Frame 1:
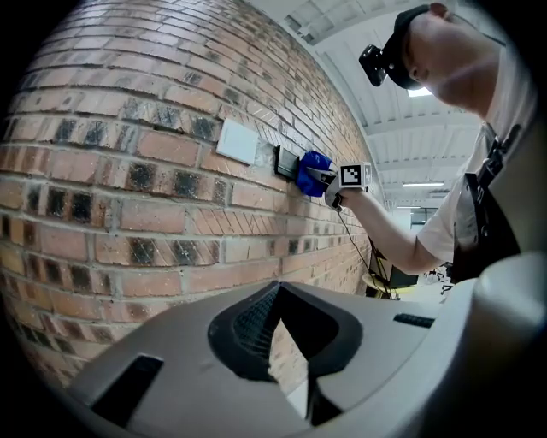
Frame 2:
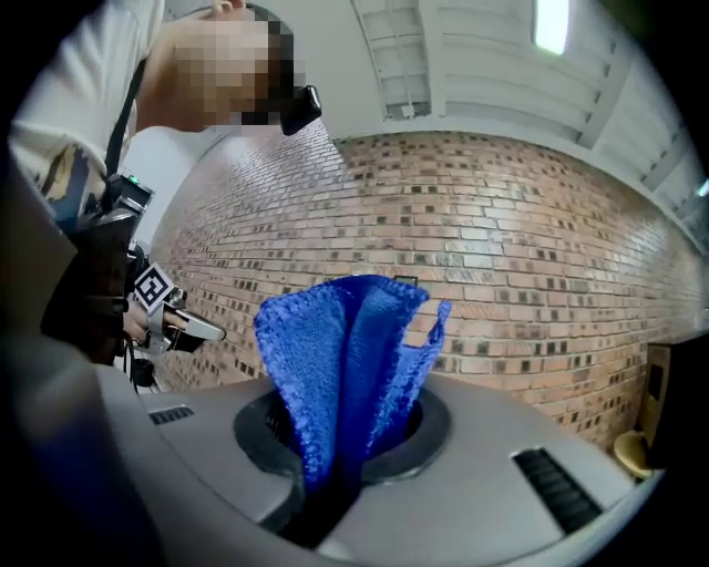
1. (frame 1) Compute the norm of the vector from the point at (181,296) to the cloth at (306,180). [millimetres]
Roughly 449 mm.
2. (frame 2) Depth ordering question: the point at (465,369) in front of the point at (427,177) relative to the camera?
Yes.
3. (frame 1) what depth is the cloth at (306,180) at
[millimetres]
It's roughly 409 mm from the lens.
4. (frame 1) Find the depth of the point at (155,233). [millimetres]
Roughly 170 mm from the viewpoint.
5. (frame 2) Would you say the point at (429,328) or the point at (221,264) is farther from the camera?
It would be the point at (221,264).
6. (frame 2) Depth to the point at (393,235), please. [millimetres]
Close to 682 mm.
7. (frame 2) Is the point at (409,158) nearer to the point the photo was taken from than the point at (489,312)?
No.
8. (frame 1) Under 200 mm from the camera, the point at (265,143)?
No.
